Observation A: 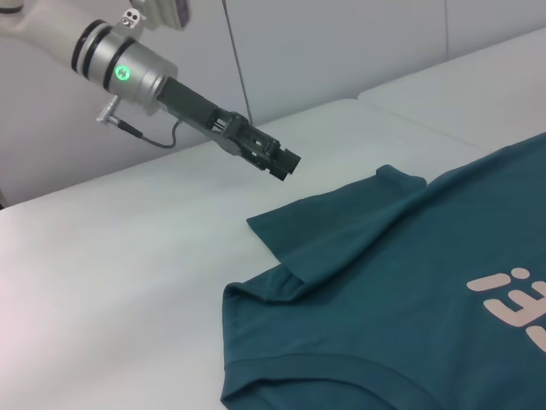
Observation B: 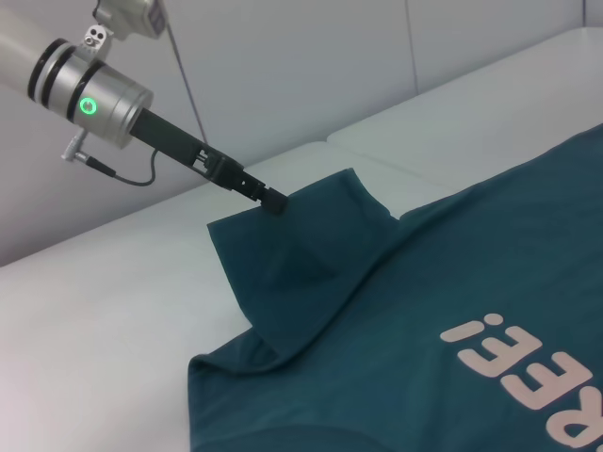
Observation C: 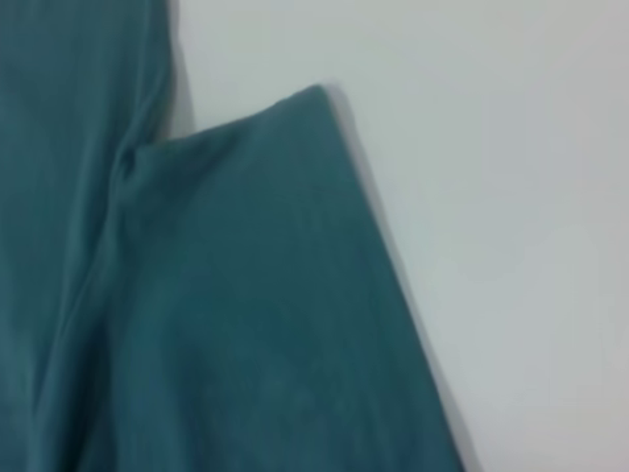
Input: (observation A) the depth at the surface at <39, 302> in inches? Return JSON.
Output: {"estimate_in": 21.1}
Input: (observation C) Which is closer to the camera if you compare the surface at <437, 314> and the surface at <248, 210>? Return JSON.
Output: {"estimate": "surface at <437, 314>"}
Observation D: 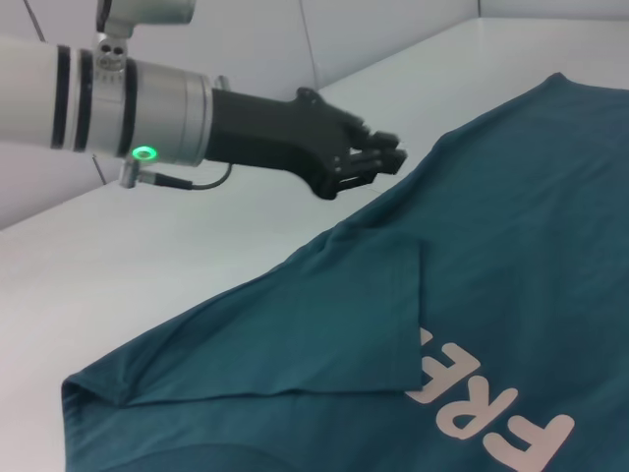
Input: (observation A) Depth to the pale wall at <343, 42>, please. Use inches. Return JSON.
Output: {"estimate_in": 34.8}
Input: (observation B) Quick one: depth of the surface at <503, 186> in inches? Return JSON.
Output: {"estimate_in": 24.7}
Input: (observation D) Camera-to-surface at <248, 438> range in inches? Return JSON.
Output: {"estimate_in": 14.9}
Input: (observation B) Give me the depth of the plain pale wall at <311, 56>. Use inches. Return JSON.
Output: {"estimate_in": 35.3}
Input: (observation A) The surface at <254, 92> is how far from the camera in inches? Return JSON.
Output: {"estimate_in": 34.0}
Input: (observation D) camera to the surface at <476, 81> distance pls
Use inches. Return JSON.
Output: {"estimate_in": 33.8}
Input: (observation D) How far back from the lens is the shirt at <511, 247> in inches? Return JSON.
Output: {"estimate_in": 19.4}
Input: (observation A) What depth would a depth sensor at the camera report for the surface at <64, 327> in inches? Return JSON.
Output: {"estimate_in": 19.3}
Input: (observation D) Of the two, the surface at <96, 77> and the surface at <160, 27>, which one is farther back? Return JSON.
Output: {"estimate": "surface at <160, 27>"}
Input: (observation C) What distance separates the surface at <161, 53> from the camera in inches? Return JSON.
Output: {"estimate_in": 12.6}
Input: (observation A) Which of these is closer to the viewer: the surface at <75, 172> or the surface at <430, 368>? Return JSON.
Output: {"estimate": "surface at <430, 368>"}
